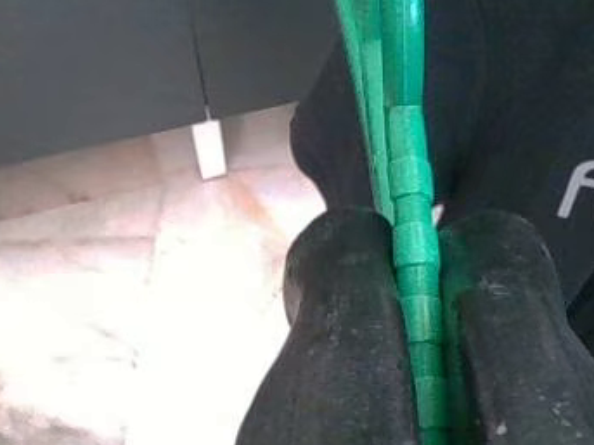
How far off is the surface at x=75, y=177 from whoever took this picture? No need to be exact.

1.02 metres

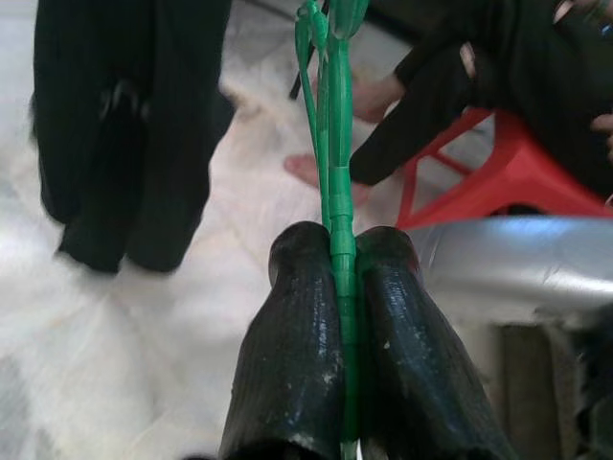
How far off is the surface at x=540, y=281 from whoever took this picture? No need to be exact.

0.30 metres

